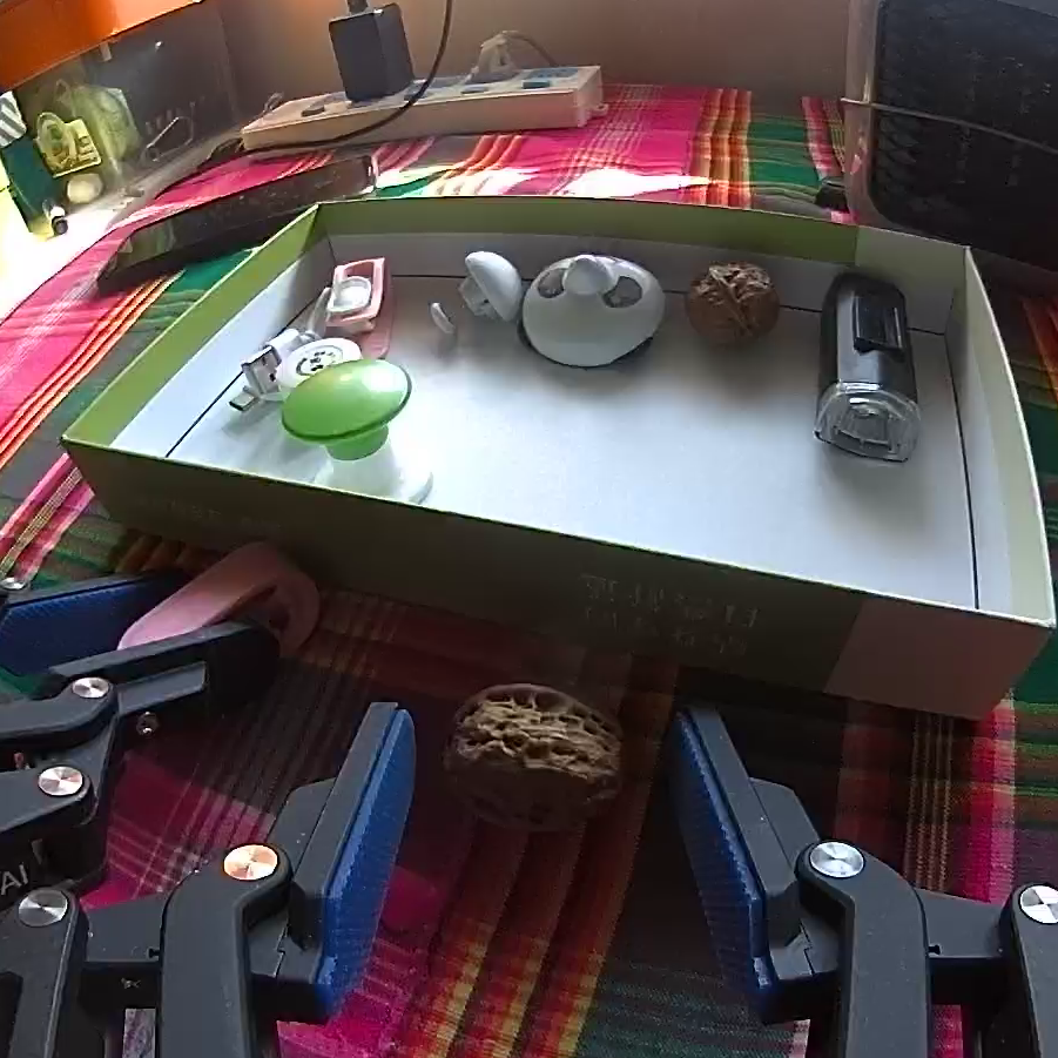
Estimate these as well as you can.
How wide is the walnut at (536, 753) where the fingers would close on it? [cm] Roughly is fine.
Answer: Roughly 3 cm
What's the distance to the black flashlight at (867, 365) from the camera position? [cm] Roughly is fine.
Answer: Roughly 17 cm
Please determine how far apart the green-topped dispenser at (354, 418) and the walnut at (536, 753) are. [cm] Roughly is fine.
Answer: Roughly 9 cm
